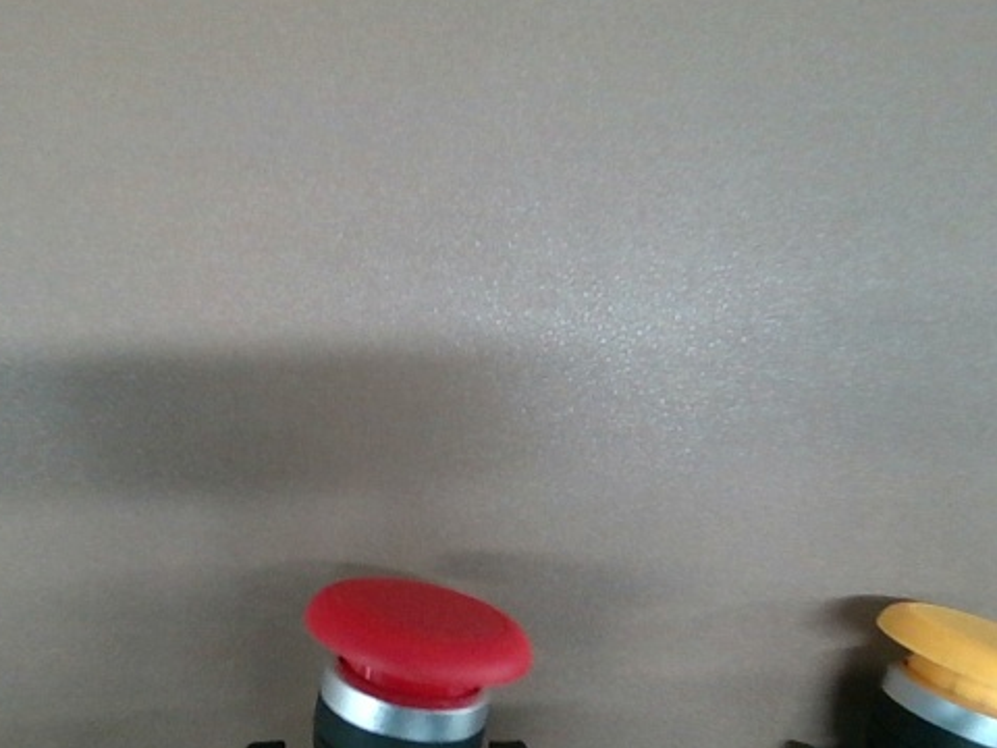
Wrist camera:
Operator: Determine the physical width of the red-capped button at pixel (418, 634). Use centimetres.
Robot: Best guess: 3.7 cm.
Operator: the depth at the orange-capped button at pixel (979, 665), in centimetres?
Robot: That's 14.2 cm.
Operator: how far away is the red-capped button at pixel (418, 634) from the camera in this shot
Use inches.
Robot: Somewhere near 5.0 in.
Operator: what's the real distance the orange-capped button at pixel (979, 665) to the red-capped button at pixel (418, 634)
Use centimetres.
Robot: Around 10.1 cm.
